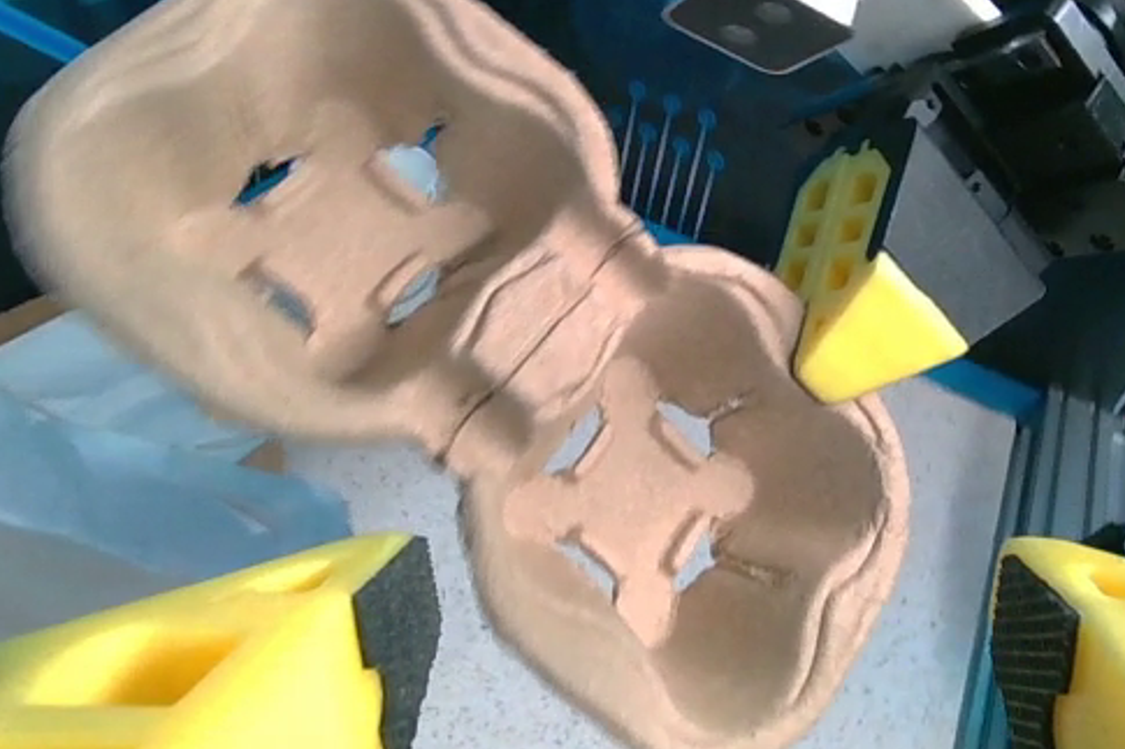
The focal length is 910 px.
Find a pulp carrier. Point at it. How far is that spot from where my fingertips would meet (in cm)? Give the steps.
Where the fingertips would meet: pixel (708, 583), depth ≈ 9.3 cm
Pulp carrier: pixel (534, 395), depth ≈ 18.7 cm
Forward = object depth − fingertip depth = 18.7 − 9.3 = 9.4 cm
Right of the fingertips ≈ -3.5 cm
Down from the fingertips ≈ -0.4 cm
Total distance = √(forward² + right² + down²) = √(9.4² + (-3.5)² + (-0.4)²) = 10.0 cm
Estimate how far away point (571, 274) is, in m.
0.204
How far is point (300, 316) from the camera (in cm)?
20.6
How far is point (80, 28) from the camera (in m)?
0.630
